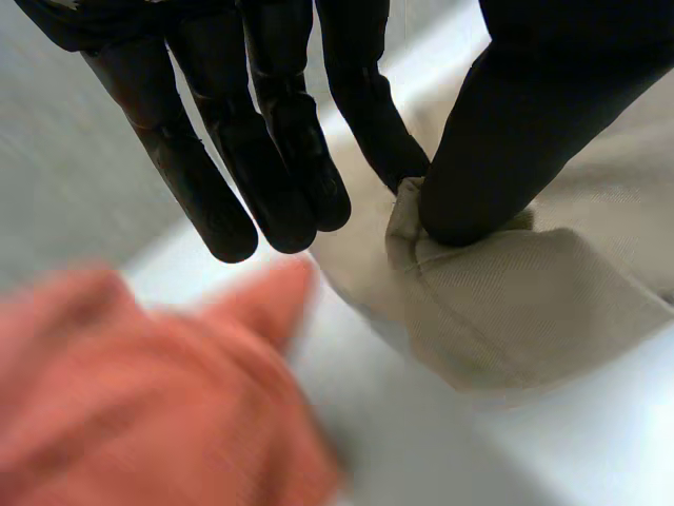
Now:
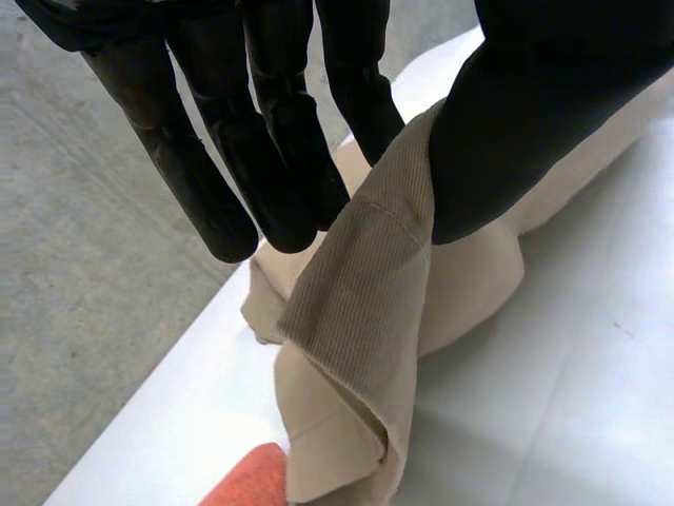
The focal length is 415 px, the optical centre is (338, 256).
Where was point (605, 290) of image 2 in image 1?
[654, 177]
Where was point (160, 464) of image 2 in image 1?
[209, 265]
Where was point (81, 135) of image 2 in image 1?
out of view
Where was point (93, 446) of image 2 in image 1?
[154, 249]
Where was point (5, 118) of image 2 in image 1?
out of view
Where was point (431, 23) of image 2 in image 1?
out of view
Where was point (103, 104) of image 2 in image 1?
out of view
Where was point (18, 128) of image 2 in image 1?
out of view
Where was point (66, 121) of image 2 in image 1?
out of view
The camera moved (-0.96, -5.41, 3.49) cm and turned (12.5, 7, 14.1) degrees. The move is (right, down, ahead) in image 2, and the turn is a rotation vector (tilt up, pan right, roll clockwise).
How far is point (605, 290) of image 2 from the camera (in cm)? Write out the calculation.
Same point in image 1: (654, 177)
Lens distortion: small
With the camera's turn undone = (654, 177) rotated by (-12.5, -7, -14.1) degrees = (558, 210)
Shift in y = 210 - 290 = -80 px
Pixels from centre = 210 - 256 = -46 px
Depth = (focal length * move down - pixels from centre * move ahead) / shift = (415 * (-5.41) - (-46) * 3.49) / (-80) = (-2245.15 - (-160.54)) / (-80) = -2084.61 / (-80) = 26.1 cm
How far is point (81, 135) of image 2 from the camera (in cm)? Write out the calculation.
Same point in image 1: out of view, so can't triangulate
Depth by eye: about 54.8 cm
